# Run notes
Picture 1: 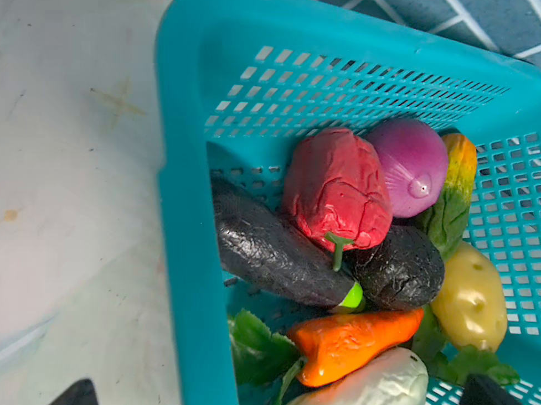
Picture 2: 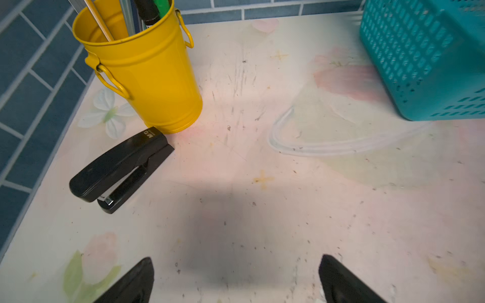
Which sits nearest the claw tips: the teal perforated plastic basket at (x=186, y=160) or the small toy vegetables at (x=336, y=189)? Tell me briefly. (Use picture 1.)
The teal perforated plastic basket is the nearer one.
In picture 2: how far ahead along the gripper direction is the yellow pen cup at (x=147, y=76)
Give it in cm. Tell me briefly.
Close to 13.4 cm.
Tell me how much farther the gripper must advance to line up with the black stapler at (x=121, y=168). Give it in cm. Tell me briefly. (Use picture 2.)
Estimated 10.2 cm.
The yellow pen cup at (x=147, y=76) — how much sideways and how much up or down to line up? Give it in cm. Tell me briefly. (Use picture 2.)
Shift 8.9 cm left and 8.6 cm up.
